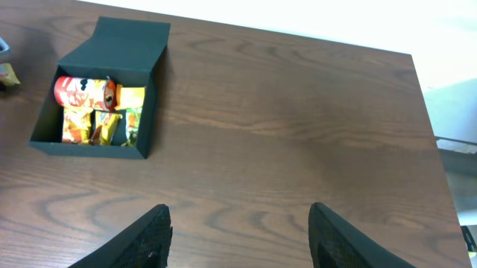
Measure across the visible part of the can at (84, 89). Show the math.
Actual size ≈ 6.1 cm
Edges: (84, 106), (85, 78)
Size in the image = √((85 − 84)² + (106 − 78)²) = 28 px
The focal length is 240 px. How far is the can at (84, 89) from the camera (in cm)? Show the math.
Distance from the camera = focal length × actual size / size in the image = 240 × 6.1 / 28 = 52.3 cm
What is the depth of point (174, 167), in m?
0.533
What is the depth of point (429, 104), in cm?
97.9
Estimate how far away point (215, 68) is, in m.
0.656
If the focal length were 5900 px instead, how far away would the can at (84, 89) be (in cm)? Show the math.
Distance from the camera = focal length × actual size / size in the image = 5900 × 6.1 / 28 = 1285.4 cm
